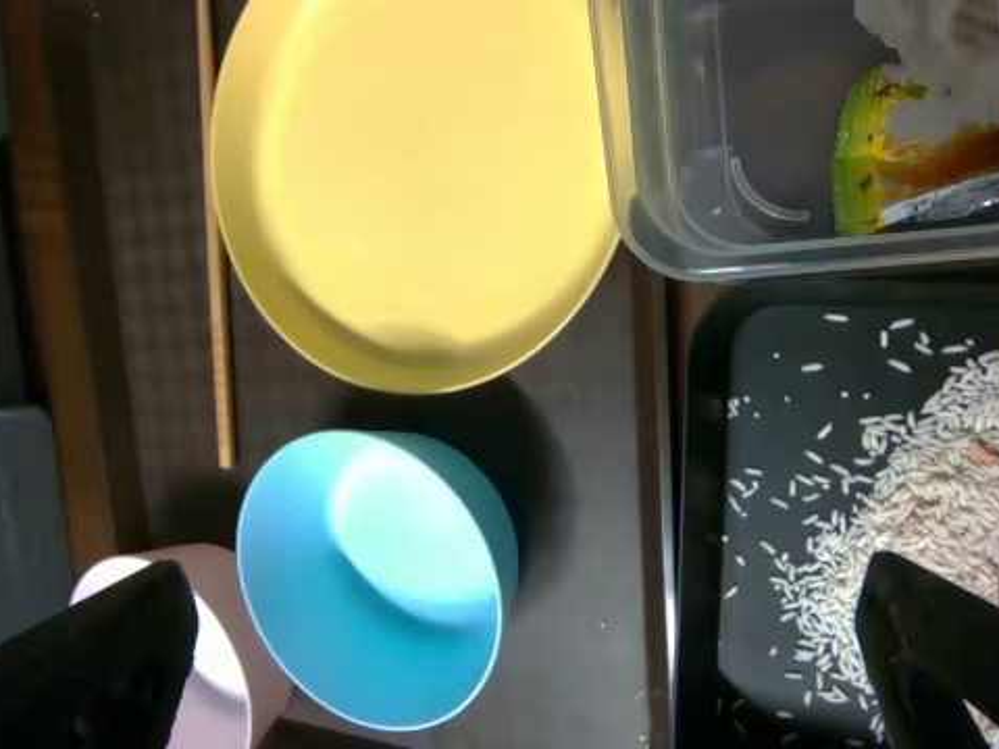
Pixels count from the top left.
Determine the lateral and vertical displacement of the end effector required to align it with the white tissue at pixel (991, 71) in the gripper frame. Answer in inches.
Move 5in right and 3in up.
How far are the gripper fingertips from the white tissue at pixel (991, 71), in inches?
That's about 7in.
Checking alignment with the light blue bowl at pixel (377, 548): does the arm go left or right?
Left, I think.
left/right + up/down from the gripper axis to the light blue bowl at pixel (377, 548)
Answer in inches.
The gripper should go 2in left and 5in down.
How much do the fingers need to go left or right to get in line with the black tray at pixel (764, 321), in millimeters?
Just about 86mm right.
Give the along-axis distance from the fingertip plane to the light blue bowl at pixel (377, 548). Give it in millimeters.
I'd say 175mm.
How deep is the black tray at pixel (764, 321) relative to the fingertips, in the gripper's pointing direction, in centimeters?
Looks like 15cm.
